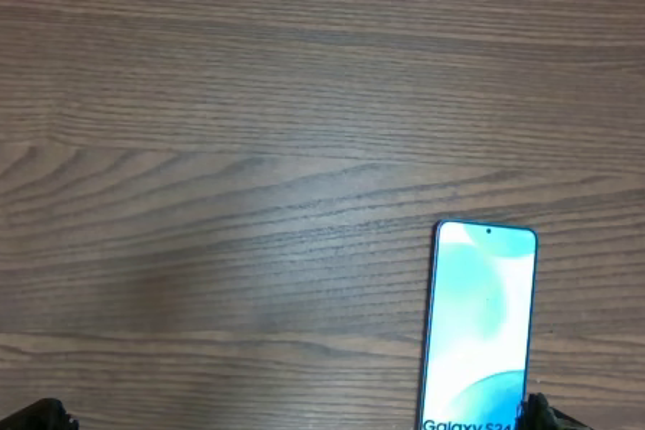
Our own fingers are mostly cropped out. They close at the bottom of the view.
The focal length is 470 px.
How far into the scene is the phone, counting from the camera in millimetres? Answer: 329 millimetres.
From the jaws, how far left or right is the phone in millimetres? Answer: 125 millimetres to the right, roughly.
